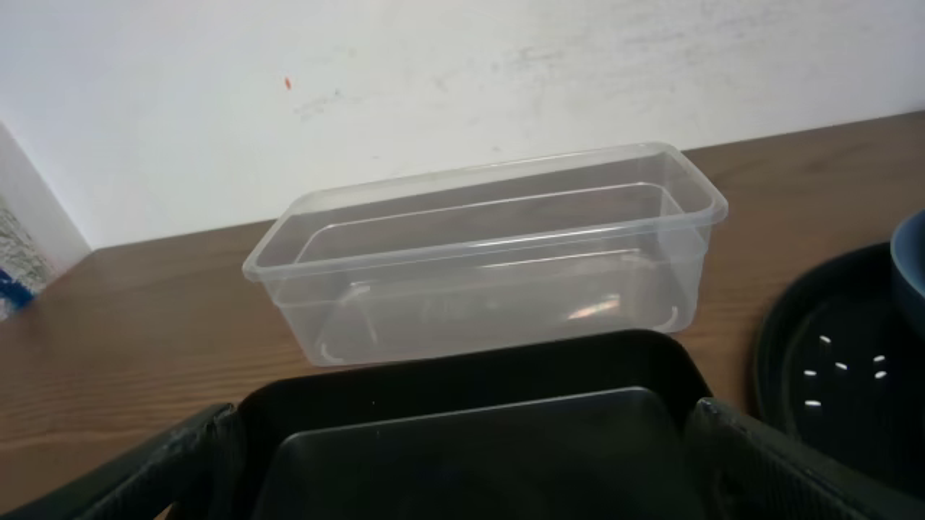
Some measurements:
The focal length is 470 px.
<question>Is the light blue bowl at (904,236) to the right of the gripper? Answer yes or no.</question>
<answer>yes</answer>
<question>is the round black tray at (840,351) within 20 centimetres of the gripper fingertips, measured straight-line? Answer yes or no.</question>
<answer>no</answer>
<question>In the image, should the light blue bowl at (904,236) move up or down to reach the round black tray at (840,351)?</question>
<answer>down</answer>
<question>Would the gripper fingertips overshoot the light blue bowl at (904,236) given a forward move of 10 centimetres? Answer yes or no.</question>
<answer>no</answer>
